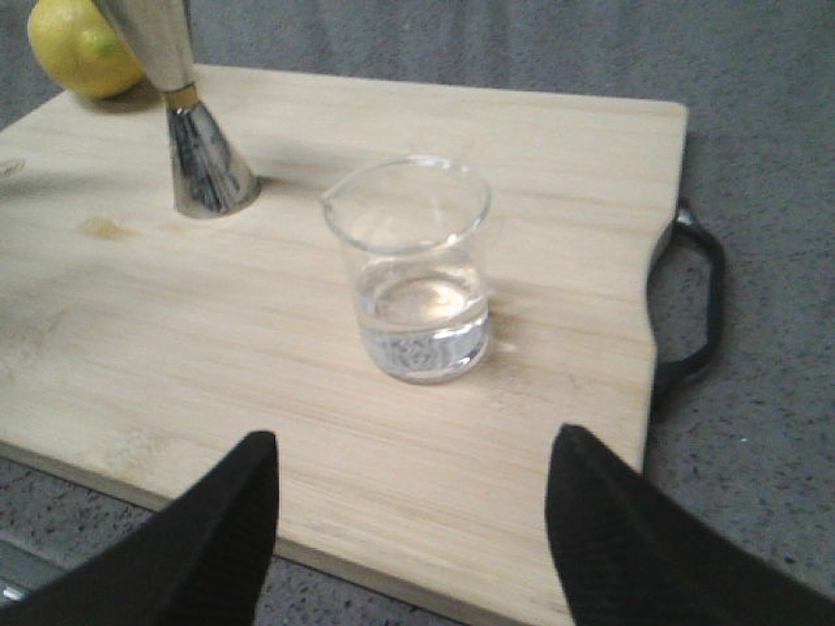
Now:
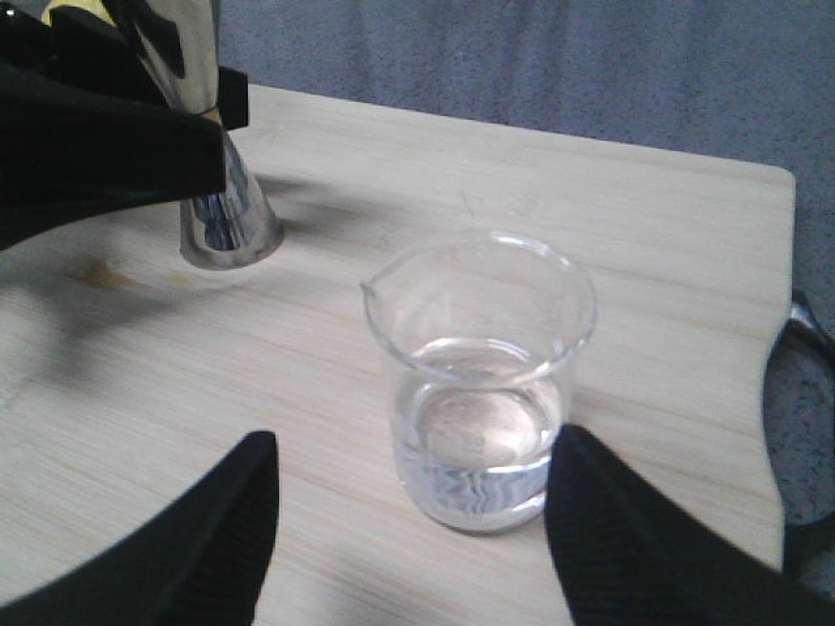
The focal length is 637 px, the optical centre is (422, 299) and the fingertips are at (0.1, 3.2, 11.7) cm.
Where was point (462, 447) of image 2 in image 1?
[410, 319]
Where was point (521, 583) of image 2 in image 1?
[458, 410]
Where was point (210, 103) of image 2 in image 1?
[188, 81]
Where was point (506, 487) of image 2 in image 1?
[445, 346]
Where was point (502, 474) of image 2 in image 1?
[440, 338]
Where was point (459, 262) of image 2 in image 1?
[395, 180]
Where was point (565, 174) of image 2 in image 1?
[496, 122]
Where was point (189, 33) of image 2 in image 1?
[166, 23]
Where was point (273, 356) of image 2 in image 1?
[259, 278]
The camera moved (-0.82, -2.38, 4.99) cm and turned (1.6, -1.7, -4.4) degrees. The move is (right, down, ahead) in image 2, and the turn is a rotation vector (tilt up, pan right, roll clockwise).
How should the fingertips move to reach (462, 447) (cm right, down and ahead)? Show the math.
Match in image 1: (410, 319)
Lens distortion: small
Without the rotation = (410, 319) rotated by (-1.6, 1.7, 4.4) degrees = (427, 337)
Parallax in y = 337 - 447 = -110 px
Pixels from centre = 337 - 299 = 38 px
Depth = (focal length · move down - pixels from centre · move ahead) / parallax = (637 · (-2.38) - 38 · 4.99) / (-110) = (-1516.06 - 189.62) / (-110) = -1705.68 / (-110) = 15.5 cm
Right of the camera = (x - centre x) · depth / focal length = (462 - 422) · 15.5 / 637 = 1.0 cm
Down from the camera = (y - centre y) · depth / focal length = (447 - 299) · 15.5 / 637 = 3.6 cm
From the fingertips = (right, down, depth) - fingertips = (1.0, 3.6, 15.5) - (0.1, 3.2, 11.7) = (0.9, 0.4, 3.8) cm
If I closed now, would that point be between the fingertips? no
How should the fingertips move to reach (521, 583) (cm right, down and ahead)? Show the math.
Match in image 1: (458, 410)
Lens distortion: small
Without the rotation = (458, 410) rotated by (-1.6, 1.7, 4.4) degrees = (468, 432)
Parallax in y = 432 - 583 = -151 px
Pixels from centre = 432 - 299 = 133 px
Depth = (focal length · move down - pixels from centre · move ahead) / parallax = (637 · (-2.38) - 133 · 4.99) / (-151) = (-1516.06 - 663.67) / (-151) = -2179.73 / (-151) = 14.4 cm
Right of the camera = (x - centre x) · depth / focal length = (521 - 422) · 14.4 / 637 = 2.2 cm
Down from the camera = (y - centre y) · depth / focal length = (583 - 299) · 14.4 / 637 = 6.4 cm
From the fingertips = (right, down, depth) - fingertips = (2.2, 6.4, 14.4) - (0.1, 3.2, 11.7) = (2.1, 3.2, 2.7) cm
If I closed now, would that point be between the fingertips? no
